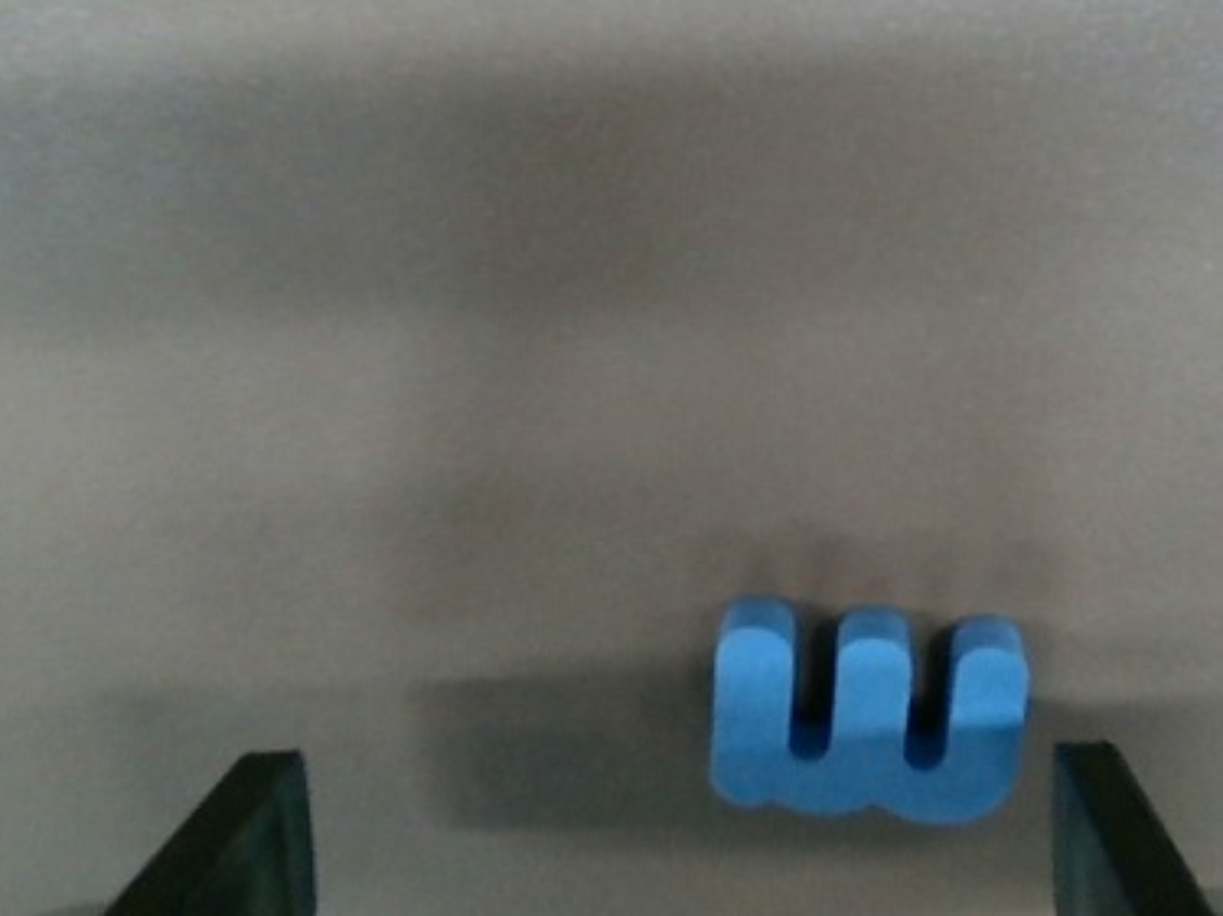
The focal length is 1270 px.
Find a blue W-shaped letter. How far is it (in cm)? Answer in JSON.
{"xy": [869, 712], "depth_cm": 14.8}
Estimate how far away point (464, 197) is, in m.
0.14
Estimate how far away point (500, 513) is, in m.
0.15
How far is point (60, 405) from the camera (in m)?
0.15
